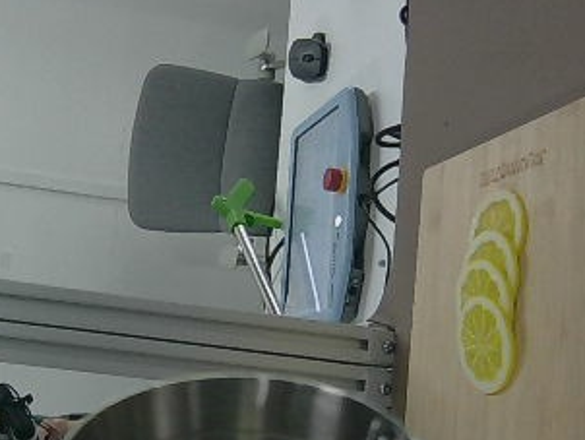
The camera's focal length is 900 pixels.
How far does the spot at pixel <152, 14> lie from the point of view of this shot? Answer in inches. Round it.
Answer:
108 in
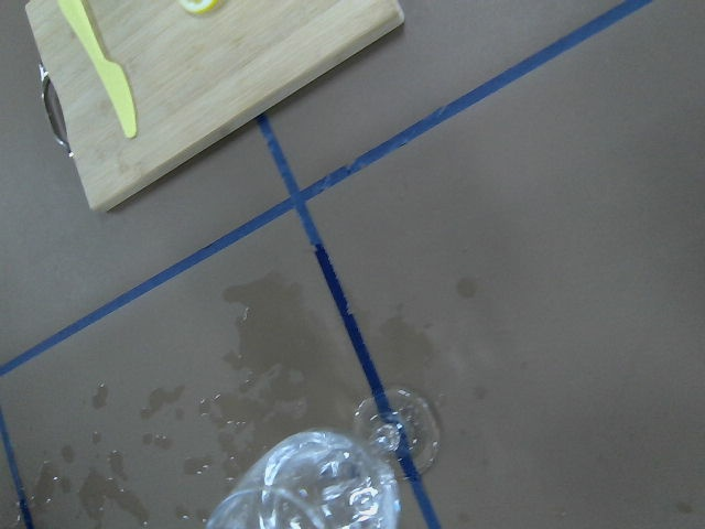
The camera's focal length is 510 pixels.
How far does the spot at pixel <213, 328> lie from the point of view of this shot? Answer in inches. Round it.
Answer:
18 in
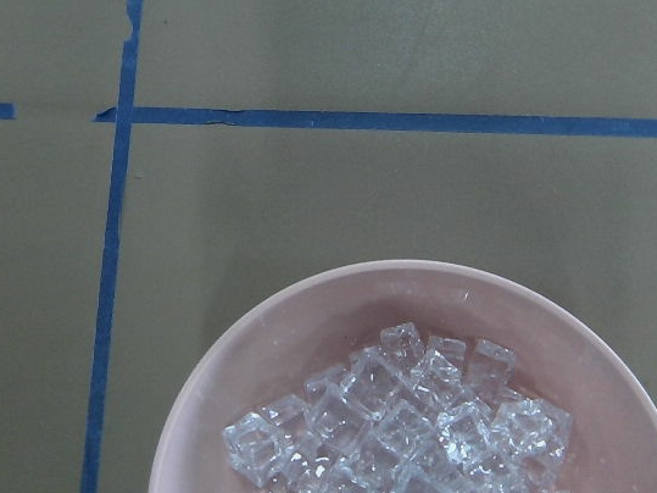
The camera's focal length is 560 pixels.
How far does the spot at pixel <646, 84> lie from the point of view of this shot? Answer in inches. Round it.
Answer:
12 in
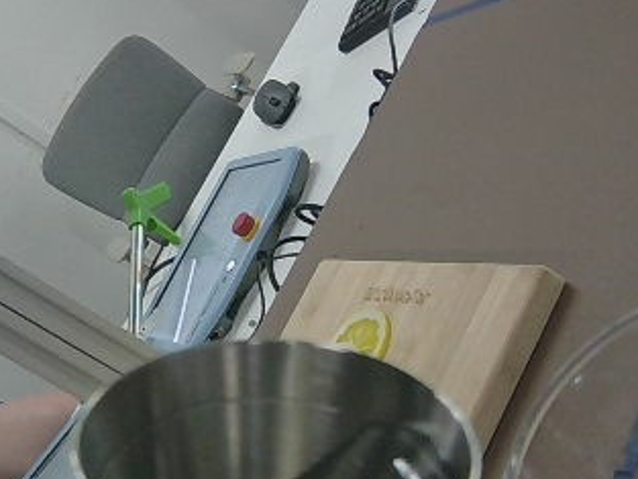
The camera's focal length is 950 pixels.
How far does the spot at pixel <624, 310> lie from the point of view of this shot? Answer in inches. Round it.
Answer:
18 in
